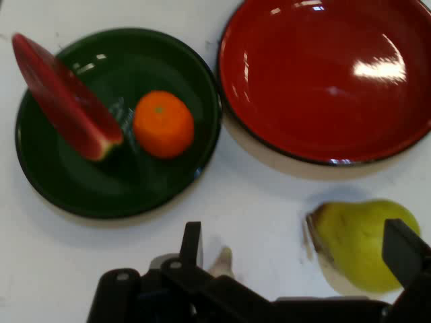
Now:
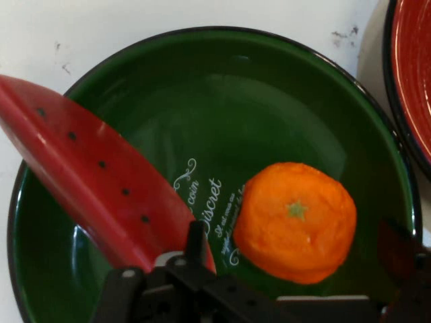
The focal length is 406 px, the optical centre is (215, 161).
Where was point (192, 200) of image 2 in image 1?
[119, 119]
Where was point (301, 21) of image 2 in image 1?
[191, 33]
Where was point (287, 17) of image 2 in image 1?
[184, 31]
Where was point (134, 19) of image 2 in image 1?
[102, 25]
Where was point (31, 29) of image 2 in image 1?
[44, 25]
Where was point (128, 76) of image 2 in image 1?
[92, 50]
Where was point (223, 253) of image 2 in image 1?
[129, 144]
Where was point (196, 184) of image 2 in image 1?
[121, 109]
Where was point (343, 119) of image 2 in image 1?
[198, 79]
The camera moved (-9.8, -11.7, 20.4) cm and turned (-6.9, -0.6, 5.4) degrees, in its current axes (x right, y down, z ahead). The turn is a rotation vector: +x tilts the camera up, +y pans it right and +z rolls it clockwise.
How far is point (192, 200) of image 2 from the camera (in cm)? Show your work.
Same point in image 1: (119, 119)
Lens distortion: small
Without the rotation = (119, 119) rotated by (6.9, 0.6, -5.4) degrees = (116, 78)
Disparity in y = 78 − 200 = -122 px
Pixels from centre = 78 − 161 = -83 px
Depth = (focal length × move down − pixels from centre × move ahead) / disparity = (406 × (-11.7) − (-83) × 20.4) / (-122) = (-4750.2 − (-1693.2)) / (-122) = -3057 / (-122) = 25.1 cm
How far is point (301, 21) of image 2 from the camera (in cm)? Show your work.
Same point in image 1: (191, 33)
Lens distortion: small
Without the rotation = (191, 33) rotated by (6.9, 0.6, -5.4) degrees = (179, -20)
Disparity in x = 179 − 301 = -122 px
Pixels from centre = 179 − 215 = -36 px
Depth = (focal length × move right − pixels from centre × move ahead) / disparity = (406 × (-9.8) − (-36) × 20.4) / (-122) = (-3978.8 − (-734.4)) / (-122) = -3244.4 / (-122) = 26.6 cm
